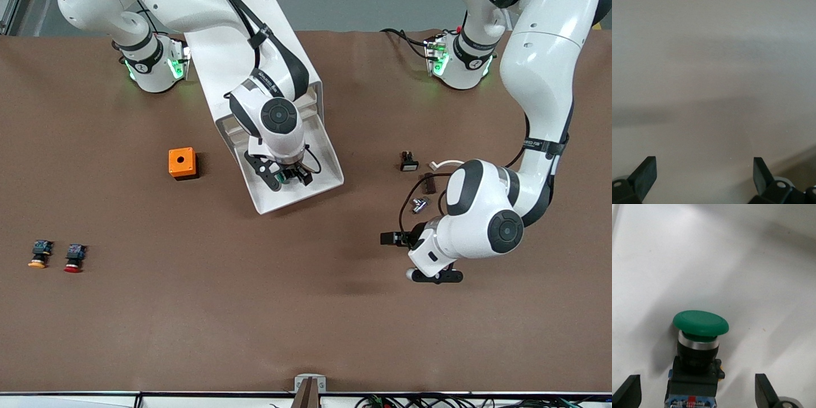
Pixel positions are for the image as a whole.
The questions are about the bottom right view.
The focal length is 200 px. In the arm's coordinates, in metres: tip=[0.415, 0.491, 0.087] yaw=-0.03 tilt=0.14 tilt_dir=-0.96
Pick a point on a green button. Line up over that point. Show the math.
Green button: at (698, 359)
Spot straight below the gripper: (697, 378)
Error right in the picture: about 0.001 m
Error up in the picture: about 0.028 m
Picture right, in the arm's axes = (cos(yaw), sin(yaw)) = (cos(-0.03), sin(-0.03)) = (1.000, -0.030)
Picture up, in the arm's axes = (-sin(yaw), cos(yaw)) = (0.030, 1.000)
Move = error right * picture right + error up * picture up = 0.001 * (1.000, -0.030) + 0.028 * (0.030, 1.000) = (0.002, 0.028) m
Goal = tip + move = (0.415, 0.491) + (0.002, 0.028) = (0.417, 0.519) m
Distance to move = sqrt(0.002^2 + 0.028^2) = 0.028 m
Lined up before the move (within 0.02 m)? 0.028 >= 0.02, so no
